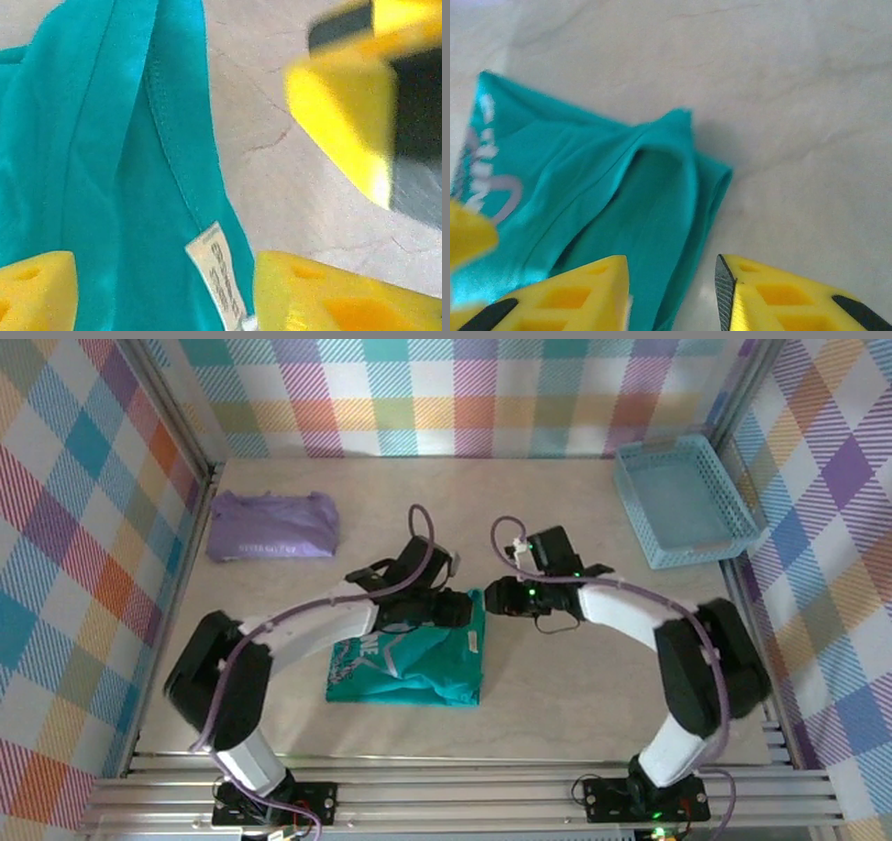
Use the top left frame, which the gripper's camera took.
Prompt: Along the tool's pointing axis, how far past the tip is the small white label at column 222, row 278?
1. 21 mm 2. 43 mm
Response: 2

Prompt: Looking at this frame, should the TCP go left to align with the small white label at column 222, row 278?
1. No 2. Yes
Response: 1

